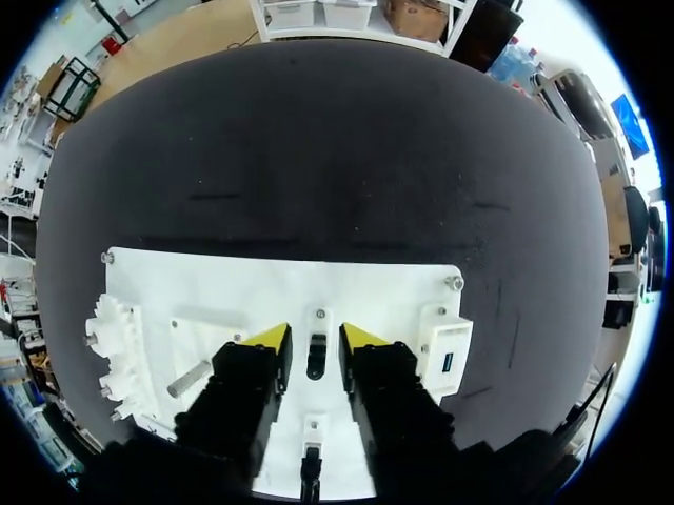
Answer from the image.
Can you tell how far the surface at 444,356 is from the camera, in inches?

4.1

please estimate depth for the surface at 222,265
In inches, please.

5.1

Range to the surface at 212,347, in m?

0.120

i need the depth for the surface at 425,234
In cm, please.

13.9

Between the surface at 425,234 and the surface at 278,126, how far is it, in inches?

5.1

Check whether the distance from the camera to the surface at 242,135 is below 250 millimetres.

Yes

